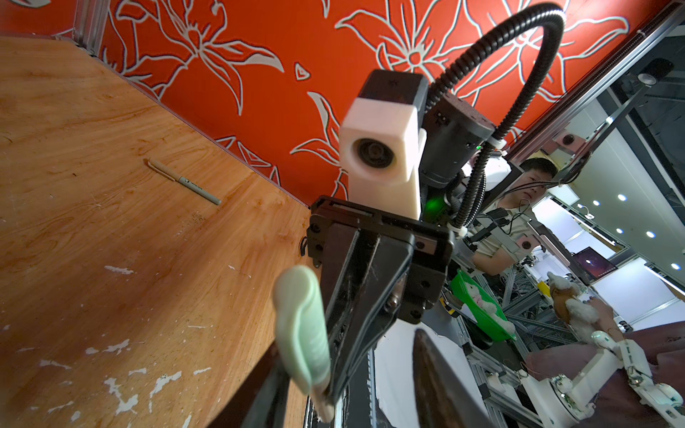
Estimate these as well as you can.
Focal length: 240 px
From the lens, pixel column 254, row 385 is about 2.5 in away.
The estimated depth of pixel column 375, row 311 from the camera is 5.0 in.
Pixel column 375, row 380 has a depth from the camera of 17.3 in.
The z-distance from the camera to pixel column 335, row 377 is 3.7 in.
